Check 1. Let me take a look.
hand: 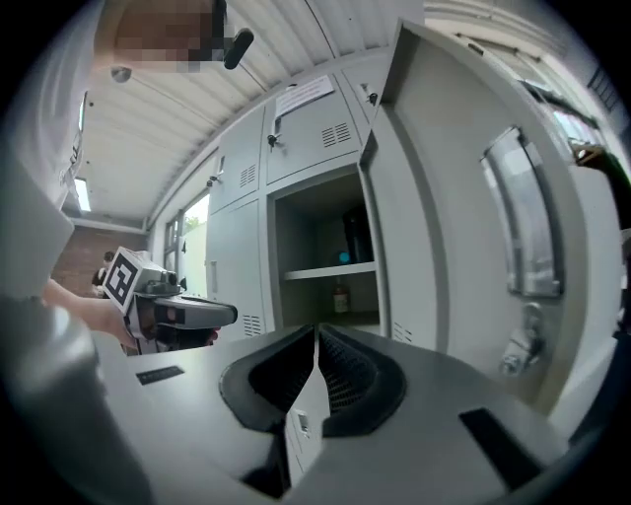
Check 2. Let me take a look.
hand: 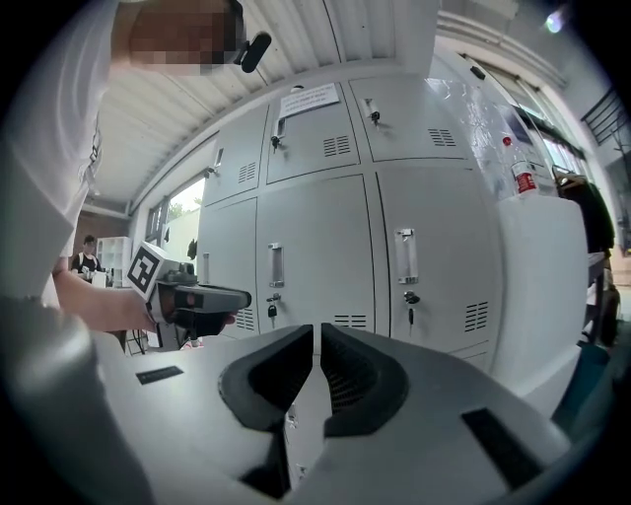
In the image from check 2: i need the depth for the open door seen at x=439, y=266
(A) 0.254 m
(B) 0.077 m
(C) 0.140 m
(A) 0.254 m
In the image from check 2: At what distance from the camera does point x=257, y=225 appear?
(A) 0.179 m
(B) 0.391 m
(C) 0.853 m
(B) 0.391 m
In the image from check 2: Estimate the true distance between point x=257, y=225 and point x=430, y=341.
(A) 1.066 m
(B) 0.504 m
(B) 0.504 m
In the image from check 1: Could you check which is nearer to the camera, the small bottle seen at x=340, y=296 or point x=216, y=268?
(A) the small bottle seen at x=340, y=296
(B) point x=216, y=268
(B) point x=216, y=268
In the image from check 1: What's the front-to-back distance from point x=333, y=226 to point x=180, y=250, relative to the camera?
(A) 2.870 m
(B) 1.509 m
(B) 1.509 m
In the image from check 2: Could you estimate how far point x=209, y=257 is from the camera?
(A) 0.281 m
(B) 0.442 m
(B) 0.442 m
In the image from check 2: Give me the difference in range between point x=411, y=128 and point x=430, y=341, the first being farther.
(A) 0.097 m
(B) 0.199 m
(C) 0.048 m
(C) 0.048 m
